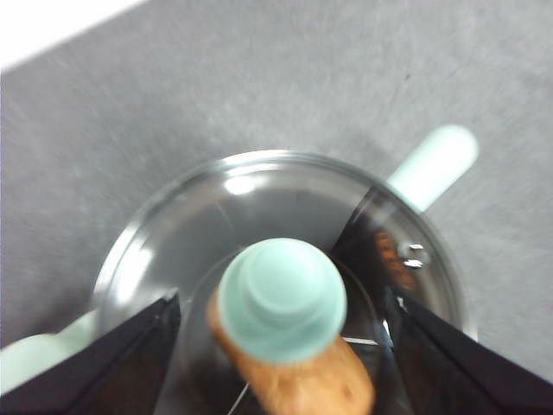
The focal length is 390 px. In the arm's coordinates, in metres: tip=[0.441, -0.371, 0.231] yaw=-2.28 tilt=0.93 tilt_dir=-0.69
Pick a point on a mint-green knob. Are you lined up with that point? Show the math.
Mint-green knob: at (282, 299)
Going straight down, the gripper lands at: (286, 308)
Gap right in the image ~ -0.001 m
Gap up in the image ~ 0.003 m
Image right, in the arm's axes = (cos(yaw), sin(yaw)) = (cos(-2.28), sin(-2.28)) = (-0.651, -0.759)
Image up, in the arm's axes = (-sin(yaw), cos(yaw)) = (0.759, -0.651)
Move = gap right * image right + gap up * image up = -0.001 * (-0.651, -0.759) + 0.003 * (0.759, -0.651) = (0.003, -0.001) m
Goal = tip + move = (0.441, -0.371) + (0.003, -0.001) = (0.444, -0.372) m
Length of the move = sqrt(0.003**2 + (-0.001)**2) = 0.003 m
Lined up (within 0.02 m)? 0.003 < 0.02, so yes
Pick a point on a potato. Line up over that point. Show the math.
Potato: at (299, 381)
Going straight down, the gripper lands at: (286, 308)
Gap right in the image ~ 0.004 m
Gap up in the image ~ -0.014 m
Image right, in the arm's axes = (cos(yaw), sin(yaw)) = (cos(-2.28), sin(-2.28)) = (-0.651, -0.759)
Image up, in the arm's axes = (-sin(yaw), cos(yaw)) = (0.759, -0.651)
Move = gap right * image right + gap up * image up = 0.004 * (-0.651, -0.759) + (-0.014) * (0.759, -0.651) = (-0.013, 0.006) m
Goal = tip + move = (0.441, -0.371) + (-0.013, 0.006) = (0.428, -0.365) m
Length of the move = sqrt((-0.013)**2 + 0.006**2) = 0.014 m
Already lined up (within 0.02 m)? 0.014 < 0.02, so yes
